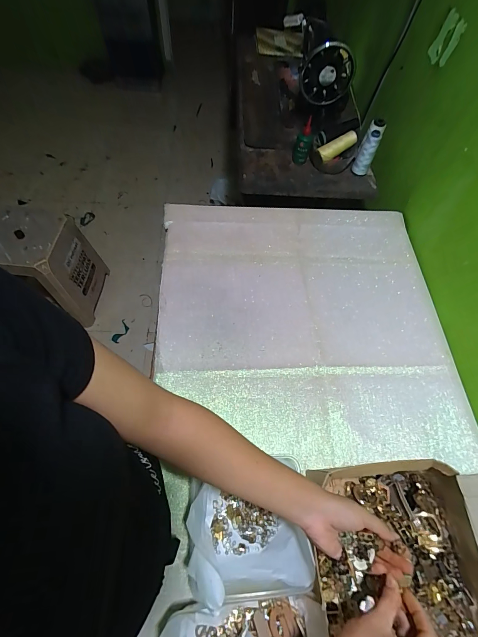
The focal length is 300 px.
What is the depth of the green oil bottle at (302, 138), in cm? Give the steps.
Opposite edges: (310, 115), (296, 165)
Real size ≈ 14.1 cm
Size in pixels = √((310 − 296)² + (165 − 115)²) = 52 px
Depth = focal length × real size ÷ size in pixels = 300 × 14.1 ÷ 52 = 81.3 cm
